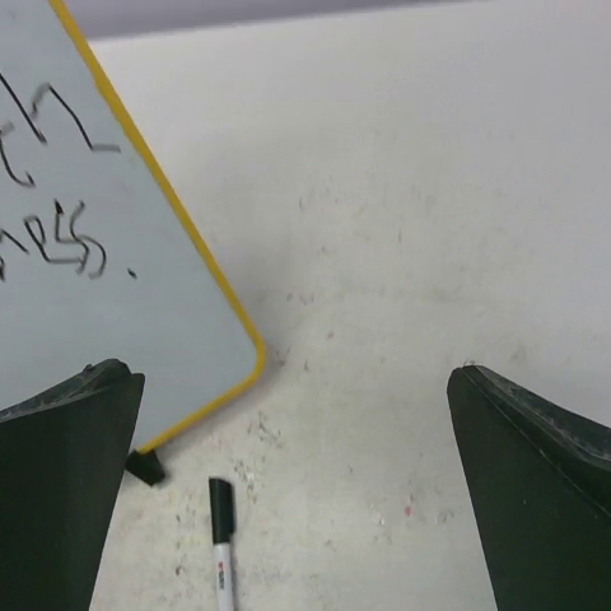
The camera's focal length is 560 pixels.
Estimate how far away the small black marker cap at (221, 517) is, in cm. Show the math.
True size: about 3.8 cm
Edge pixels: (220, 478), (223, 542)
Size in the image = sqrt((223 - 220)^2 + (542 - 478)^2) = 64 px
Depth = focal length * true size / size in the image = 560 * 3.8 / 64 = 33.2 cm
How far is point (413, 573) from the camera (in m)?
0.325
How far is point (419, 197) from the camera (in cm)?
44.7
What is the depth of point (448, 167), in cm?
45.6
